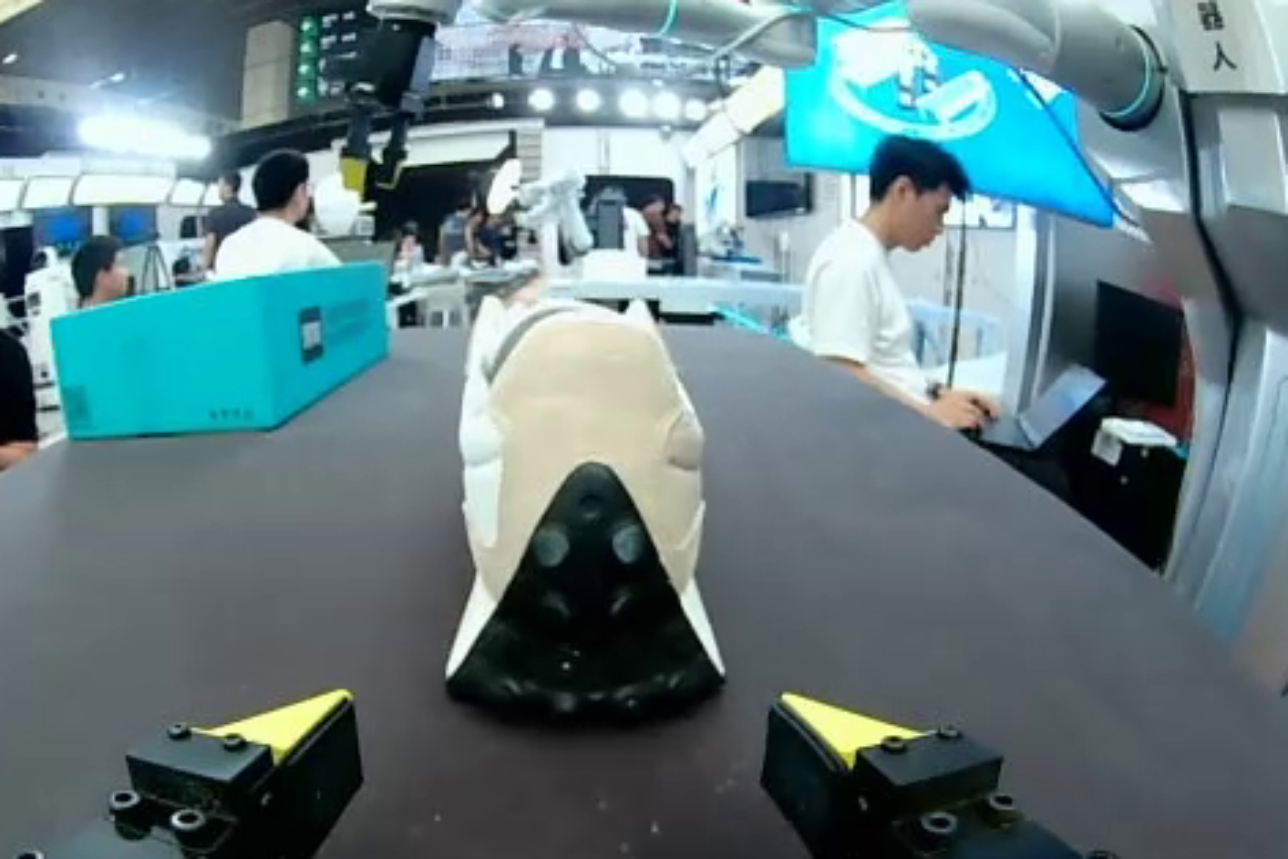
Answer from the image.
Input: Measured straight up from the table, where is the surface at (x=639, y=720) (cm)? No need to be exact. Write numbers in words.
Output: Zero centimetres
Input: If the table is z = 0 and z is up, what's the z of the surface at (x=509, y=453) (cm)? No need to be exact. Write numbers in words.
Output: Nine centimetres
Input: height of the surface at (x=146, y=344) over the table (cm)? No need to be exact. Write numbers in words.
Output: Nine centimetres
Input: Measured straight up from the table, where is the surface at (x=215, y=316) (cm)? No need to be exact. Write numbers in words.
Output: Eleven centimetres
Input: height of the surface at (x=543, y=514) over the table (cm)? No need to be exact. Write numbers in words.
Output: Seven centimetres
